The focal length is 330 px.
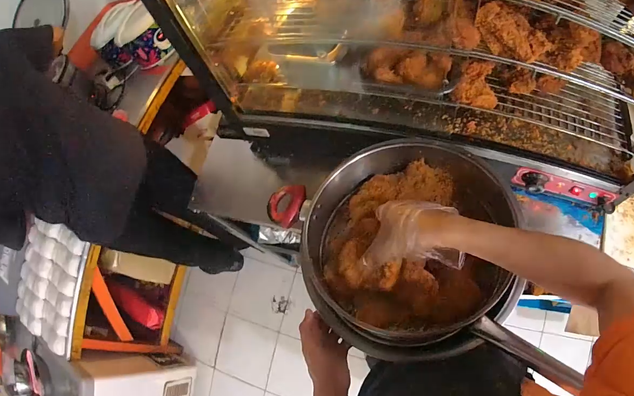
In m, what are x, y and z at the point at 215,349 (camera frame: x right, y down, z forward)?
(-0.580, 0.763, 1.574)

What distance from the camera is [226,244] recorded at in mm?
1572

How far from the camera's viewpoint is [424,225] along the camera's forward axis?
397 mm

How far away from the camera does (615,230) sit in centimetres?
51.5

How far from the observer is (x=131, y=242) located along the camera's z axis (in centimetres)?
126.7

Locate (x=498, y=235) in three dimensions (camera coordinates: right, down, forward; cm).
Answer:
(21.7, 4.2, 35.4)

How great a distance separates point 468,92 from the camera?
20.19 inches

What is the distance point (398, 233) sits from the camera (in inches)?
16.40

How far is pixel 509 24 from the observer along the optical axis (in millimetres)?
358

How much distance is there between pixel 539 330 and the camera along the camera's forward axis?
1201 millimetres

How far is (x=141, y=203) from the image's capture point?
4.030 feet

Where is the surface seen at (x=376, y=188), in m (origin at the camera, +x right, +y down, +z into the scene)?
(0.104, -0.018, 0.578)
